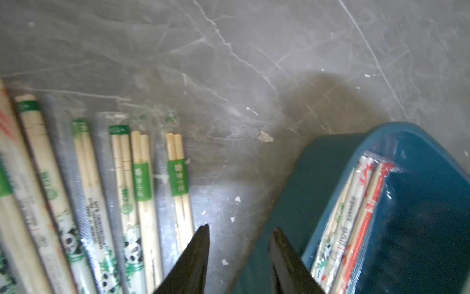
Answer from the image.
pre-approach fingertip alignment for the dark teal plastic tray at (418, 248) ... 17 centimetres to the right, then 7 centimetres down
the dark teal plastic tray at (418, 248) forward separation from the jaw tips along the gripper's pointing direction ... 3 centimetres
